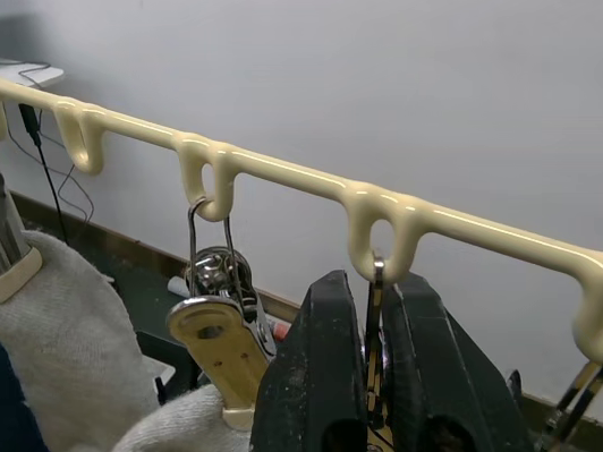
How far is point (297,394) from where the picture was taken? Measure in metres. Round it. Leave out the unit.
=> 0.06
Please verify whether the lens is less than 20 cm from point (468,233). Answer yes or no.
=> yes
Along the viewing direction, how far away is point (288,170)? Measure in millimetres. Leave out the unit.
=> 97
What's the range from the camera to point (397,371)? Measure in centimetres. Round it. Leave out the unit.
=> 7
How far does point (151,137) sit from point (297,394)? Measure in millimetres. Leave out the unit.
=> 72
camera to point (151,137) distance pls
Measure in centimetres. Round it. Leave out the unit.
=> 11
